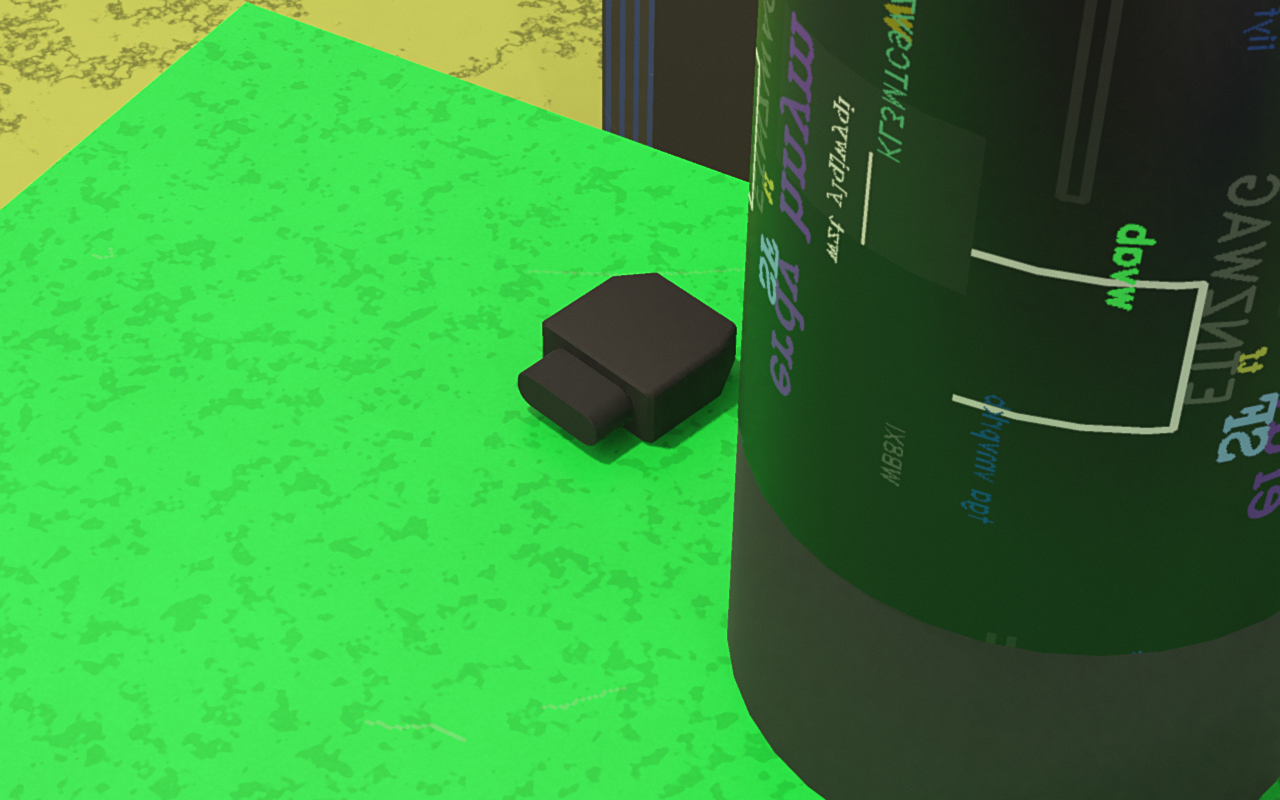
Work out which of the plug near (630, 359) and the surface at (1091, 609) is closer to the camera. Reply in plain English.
The surface at (1091, 609).

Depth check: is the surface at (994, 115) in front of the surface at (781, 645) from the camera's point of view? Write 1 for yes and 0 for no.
1

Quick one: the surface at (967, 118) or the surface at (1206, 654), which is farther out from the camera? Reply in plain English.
The surface at (1206, 654) is the farther one.

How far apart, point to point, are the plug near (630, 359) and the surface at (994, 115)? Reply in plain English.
My estimate is 13.0 cm.

